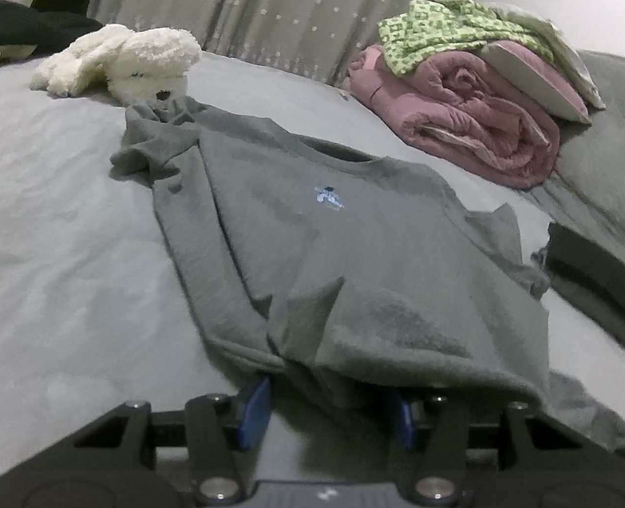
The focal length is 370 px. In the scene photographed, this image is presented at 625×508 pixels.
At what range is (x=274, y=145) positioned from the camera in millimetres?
400

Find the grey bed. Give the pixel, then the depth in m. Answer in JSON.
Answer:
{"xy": [34, 241], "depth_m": 0.172}

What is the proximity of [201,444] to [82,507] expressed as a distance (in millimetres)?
33

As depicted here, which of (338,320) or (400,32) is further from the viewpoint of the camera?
(400,32)

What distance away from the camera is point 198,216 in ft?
0.766

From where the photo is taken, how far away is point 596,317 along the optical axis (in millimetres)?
382

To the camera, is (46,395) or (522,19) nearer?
(46,395)

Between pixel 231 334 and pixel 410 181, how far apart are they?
0.349m

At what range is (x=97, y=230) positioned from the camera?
0.201m

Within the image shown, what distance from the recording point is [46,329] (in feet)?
0.437

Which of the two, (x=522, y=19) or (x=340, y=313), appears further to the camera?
(x=522, y=19)

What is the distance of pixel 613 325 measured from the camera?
36.8 centimetres

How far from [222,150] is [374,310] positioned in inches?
9.78

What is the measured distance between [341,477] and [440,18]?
1.210 metres

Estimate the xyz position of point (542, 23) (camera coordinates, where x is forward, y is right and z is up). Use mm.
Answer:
(683, 585, 631)

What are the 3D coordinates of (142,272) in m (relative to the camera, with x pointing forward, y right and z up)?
(0.188, -0.094, -0.009)

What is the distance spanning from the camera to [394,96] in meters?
0.915

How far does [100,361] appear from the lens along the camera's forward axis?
0.134 meters
